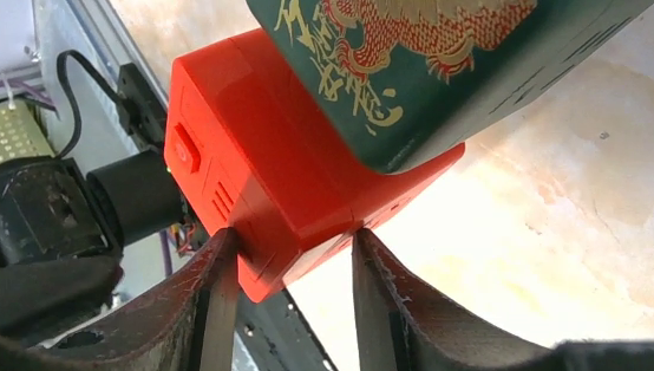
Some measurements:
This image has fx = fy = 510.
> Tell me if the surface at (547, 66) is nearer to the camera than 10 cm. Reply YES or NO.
YES.
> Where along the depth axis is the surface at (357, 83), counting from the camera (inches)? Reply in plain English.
The surface at (357, 83) is at a depth of 3.6 in.
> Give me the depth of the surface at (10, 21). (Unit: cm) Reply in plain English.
The distance between the lens and the surface at (10, 21) is 56.1 cm.
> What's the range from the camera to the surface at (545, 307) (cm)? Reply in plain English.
The estimated depth of the surface at (545, 307) from the camera is 18.7 cm.
